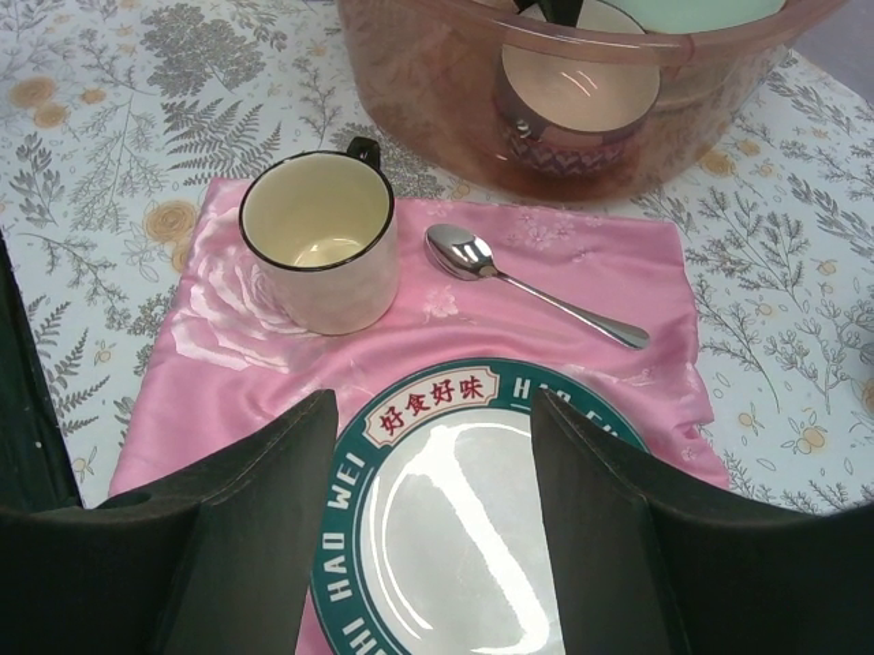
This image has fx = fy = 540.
Query: Is the bowl at <424, 55> at most 10 millimeters off-axis relative to the gripper?
Result: No
Query: Straight-line check: does the lettered plate at <432, 566> lie within 400 millimeters of the fingertips?
Result: Yes
Query: Does the gripper overshoot the bowl at <424, 55> with its fingertips when it advances 100 millimeters in its pointing direction?
Result: No
